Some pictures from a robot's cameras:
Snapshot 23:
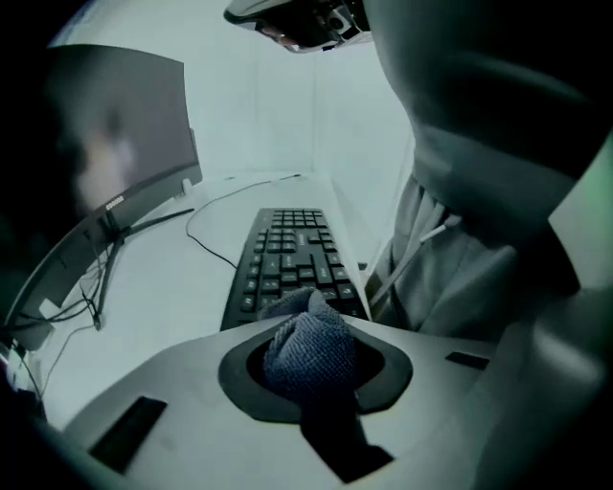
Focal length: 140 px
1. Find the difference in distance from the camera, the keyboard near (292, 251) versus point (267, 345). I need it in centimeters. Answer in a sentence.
Measured from the camera, the keyboard near (292, 251) sits behind point (267, 345) by 11.8 centimeters.
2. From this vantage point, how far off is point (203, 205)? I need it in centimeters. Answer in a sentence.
Point (203, 205) lies at roughly 36.4 centimeters from the camera.
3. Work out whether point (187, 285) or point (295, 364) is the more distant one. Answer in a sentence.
Of point (187, 285) and point (295, 364), the more distant from the viewpoint is point (187, 285).
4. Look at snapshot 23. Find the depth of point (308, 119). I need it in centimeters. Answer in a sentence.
The camera is separated from point (308, 119) by 55.7 centimeters.
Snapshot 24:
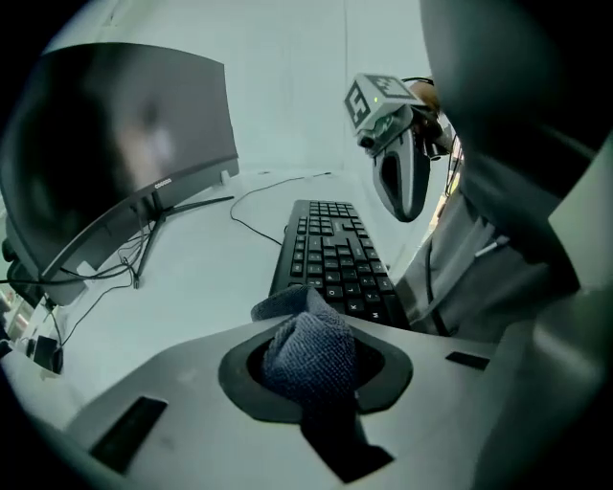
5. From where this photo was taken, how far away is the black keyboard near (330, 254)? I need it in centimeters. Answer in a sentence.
The estimated depth of the black keyboard near (330, 254) from the camera is 18.4 centimeters.
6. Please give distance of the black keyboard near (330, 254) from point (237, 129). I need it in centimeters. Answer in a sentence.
The segment joining the black keyboard near (330, 254) and point (237, 129) has a length of 94.4 centimeters.
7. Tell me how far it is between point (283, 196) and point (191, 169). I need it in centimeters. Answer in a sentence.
As the crow flies, point (283, 196) to point (191, 169) is 26.9 centimeters.
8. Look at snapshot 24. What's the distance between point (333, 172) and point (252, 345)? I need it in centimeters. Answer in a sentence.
A string stretched from point (333, 172) to point (252, 345) would measure 74.5 centimeters.
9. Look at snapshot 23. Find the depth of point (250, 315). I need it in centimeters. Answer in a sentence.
Point (250, 315) sits 12.5 centimeters from the camera.
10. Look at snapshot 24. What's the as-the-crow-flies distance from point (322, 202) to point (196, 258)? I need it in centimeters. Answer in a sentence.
distance from point (322, 202) to point (196, 258) is roughly 27.4 centimeters
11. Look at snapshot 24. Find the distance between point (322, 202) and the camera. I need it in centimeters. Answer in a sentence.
The distance from the camera to point (322, 202) comes out to 32.1 centimeters.
